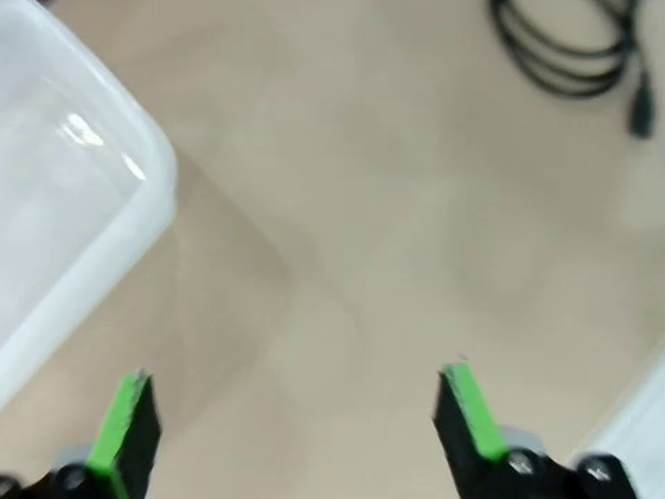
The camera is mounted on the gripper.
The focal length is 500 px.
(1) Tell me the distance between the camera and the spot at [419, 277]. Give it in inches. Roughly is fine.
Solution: 14 inches
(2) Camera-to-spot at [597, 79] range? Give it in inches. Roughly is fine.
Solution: 15 inches
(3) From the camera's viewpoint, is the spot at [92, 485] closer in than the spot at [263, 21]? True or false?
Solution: true
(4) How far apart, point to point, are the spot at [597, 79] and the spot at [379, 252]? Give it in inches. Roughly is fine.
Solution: 10 inches
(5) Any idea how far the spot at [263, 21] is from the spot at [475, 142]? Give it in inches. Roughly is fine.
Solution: 8 inches
